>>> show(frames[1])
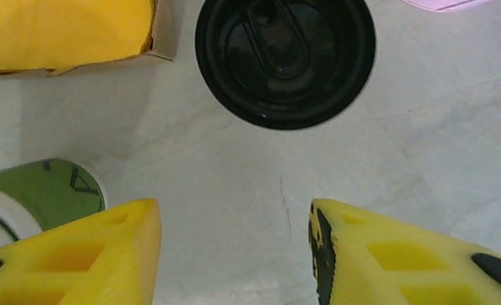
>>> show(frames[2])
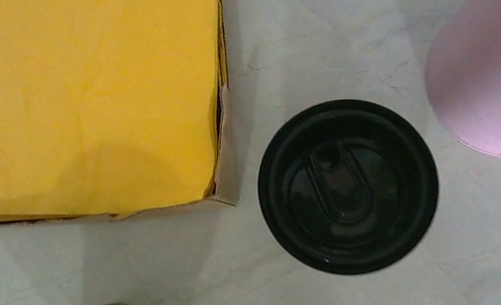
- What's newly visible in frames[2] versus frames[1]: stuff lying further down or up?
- Up
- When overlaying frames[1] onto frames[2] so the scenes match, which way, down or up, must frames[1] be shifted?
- Down
